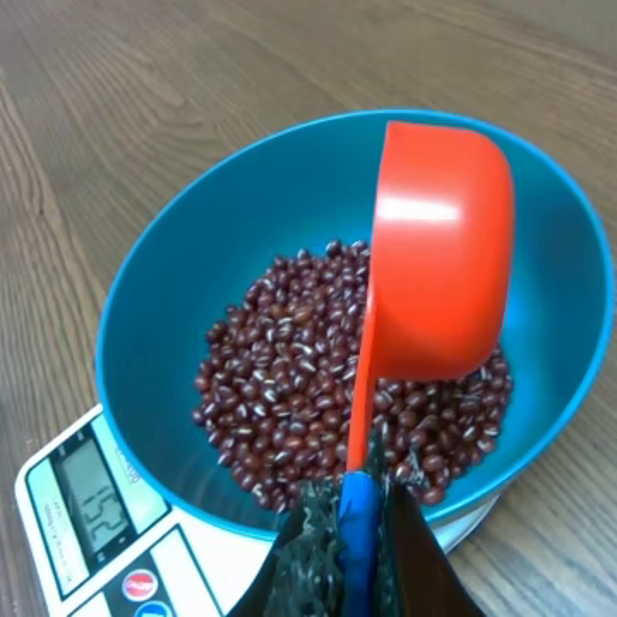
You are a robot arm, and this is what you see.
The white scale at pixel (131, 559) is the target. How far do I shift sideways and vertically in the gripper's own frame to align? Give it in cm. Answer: left 9.8 cm, down 11.5 cm
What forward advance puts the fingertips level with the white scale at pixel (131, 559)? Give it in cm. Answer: about 8.8 cm
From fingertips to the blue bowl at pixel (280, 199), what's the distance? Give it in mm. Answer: about 176 mm
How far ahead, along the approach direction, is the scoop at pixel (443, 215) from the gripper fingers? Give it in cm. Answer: about 3.8 cm
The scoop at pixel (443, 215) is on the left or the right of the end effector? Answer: right
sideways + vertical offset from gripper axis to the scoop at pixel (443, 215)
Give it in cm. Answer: right 1.4 cm, up 4.1 cm
